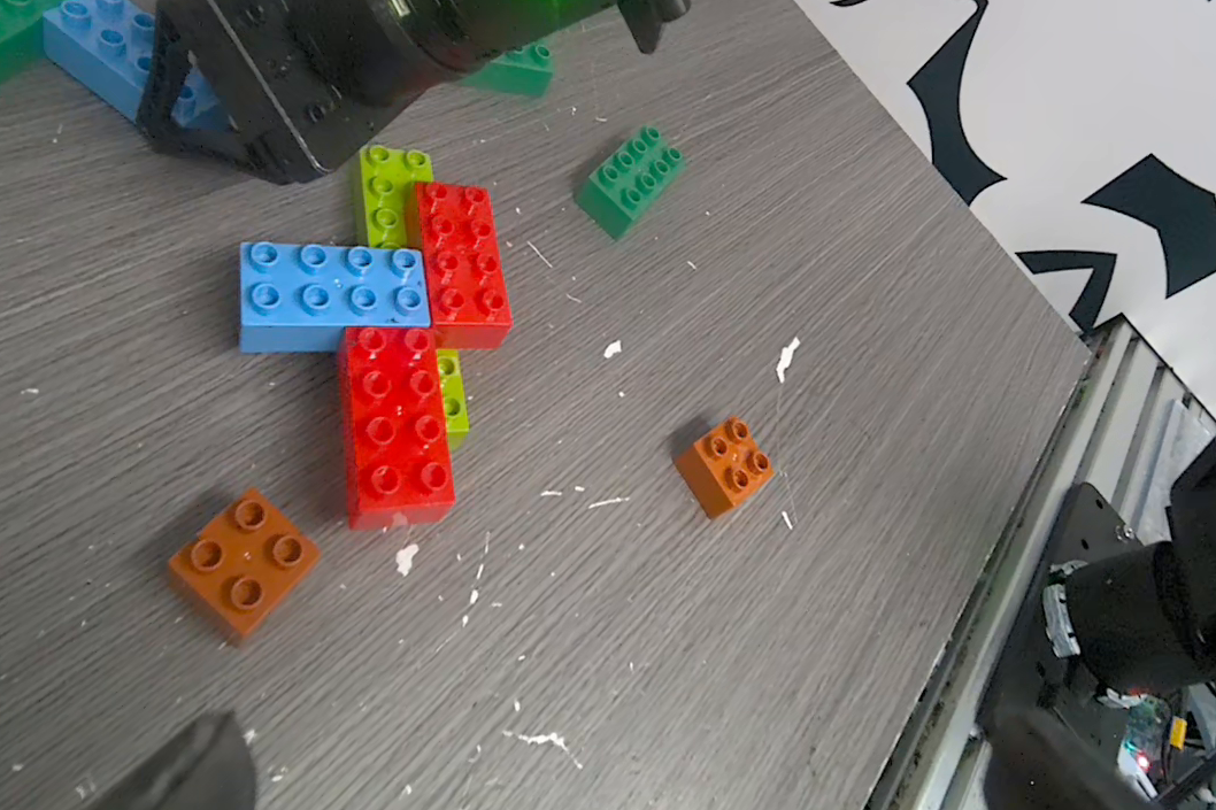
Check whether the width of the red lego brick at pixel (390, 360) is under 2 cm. No.
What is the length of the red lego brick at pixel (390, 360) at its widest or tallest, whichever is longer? 6.6 cm.
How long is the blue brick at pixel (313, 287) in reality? 6.3 cm.
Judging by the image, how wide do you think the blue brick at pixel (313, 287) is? 3.6 cm.
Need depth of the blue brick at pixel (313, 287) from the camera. 27.3 cm.
